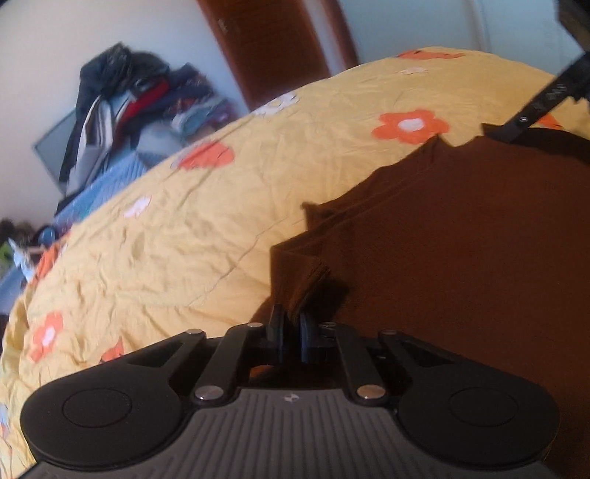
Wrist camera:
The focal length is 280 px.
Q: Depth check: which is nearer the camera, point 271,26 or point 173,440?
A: Between point 271,26 and point 173,440, the one that comes first in depth is point 173,440.
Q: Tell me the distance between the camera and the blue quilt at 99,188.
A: The blue quilt at 99,188 is at a depth of 25.7 inches.
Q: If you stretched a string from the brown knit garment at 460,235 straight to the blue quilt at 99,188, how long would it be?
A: The distance of the brown knit garment at 460,235 from the blue quilt at 99,188 is about 33.6 inches.
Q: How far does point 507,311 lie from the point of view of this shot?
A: The distance from the camera to point 507,311 comes out to 4.5 inches.
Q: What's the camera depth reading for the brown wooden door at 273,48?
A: In camera coordinates, the brown wooden door at 273,48 has a depth of 74.8 inches.
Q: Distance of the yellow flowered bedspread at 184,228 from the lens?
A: As far as I can tell, the yellow flowered bedspread at 184,228 is 11.4 inches from the camera.
